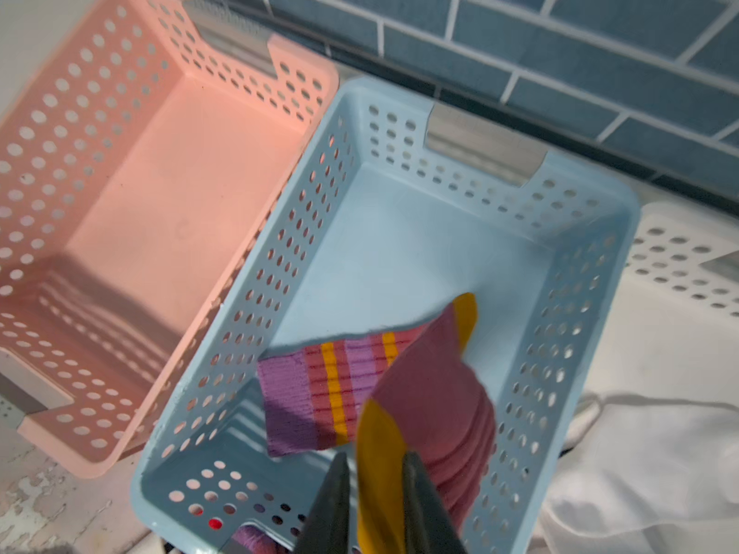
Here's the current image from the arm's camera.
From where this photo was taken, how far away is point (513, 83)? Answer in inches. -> 11.0
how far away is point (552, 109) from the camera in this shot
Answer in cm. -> 28.6
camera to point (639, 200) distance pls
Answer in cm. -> 20.3
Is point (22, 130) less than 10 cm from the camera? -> no
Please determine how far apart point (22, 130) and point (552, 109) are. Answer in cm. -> 43.1
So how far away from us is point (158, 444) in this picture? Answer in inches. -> 7.1
